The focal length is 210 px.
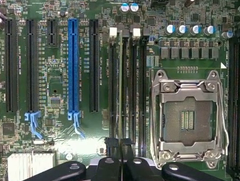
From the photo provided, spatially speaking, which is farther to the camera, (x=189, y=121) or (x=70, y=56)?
(x=189, y=121)

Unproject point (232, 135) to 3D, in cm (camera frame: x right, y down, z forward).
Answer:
(11.7, 4.6, 22.6)

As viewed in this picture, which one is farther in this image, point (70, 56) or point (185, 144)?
point (185, 144)

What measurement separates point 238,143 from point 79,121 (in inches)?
6.61

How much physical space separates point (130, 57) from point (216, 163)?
5.70 inches

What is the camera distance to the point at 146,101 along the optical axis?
21.9 cm

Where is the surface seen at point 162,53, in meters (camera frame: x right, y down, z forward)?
(0.043, -0.038, 0.214)

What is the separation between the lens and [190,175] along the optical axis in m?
0.10

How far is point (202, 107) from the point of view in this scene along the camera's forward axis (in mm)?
223

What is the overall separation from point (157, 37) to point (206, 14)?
0.06 meters

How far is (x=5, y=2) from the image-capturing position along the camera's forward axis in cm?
19.9

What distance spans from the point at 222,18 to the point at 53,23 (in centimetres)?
17.3

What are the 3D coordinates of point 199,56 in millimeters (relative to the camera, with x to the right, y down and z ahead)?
(81, -35, 217)

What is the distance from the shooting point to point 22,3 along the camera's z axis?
201 millimetres

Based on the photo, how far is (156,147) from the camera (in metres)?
0.22

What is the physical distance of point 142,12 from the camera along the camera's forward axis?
21.2cm

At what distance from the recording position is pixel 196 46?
8.64 inches

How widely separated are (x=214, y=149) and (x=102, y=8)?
185 mm

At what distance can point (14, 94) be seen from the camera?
206 millimetres

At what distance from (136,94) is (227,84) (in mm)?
98
